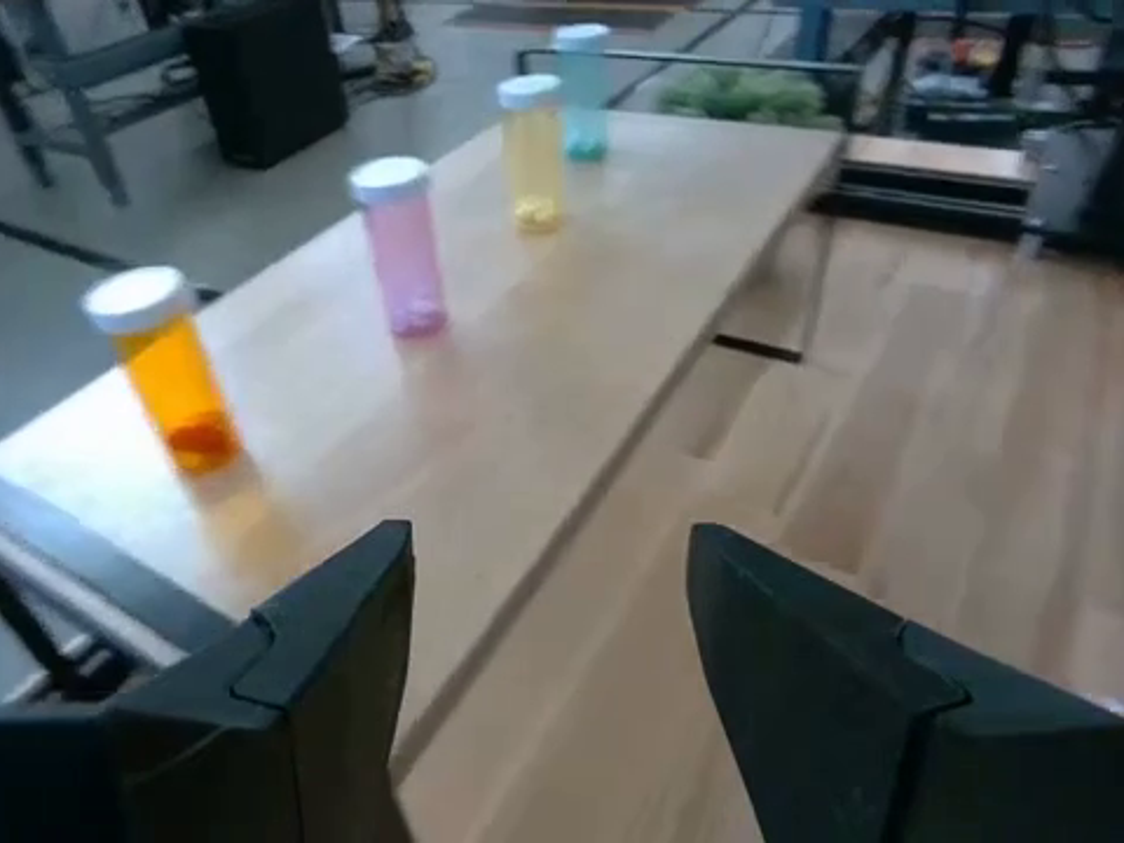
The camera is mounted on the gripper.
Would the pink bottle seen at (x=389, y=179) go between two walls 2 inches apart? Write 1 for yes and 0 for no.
1
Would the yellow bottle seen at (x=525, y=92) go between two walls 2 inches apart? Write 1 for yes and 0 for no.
1
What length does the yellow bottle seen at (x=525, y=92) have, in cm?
6.6
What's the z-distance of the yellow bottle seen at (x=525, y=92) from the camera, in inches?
12.5
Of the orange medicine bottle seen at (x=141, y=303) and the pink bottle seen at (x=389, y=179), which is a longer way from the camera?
pink bottle
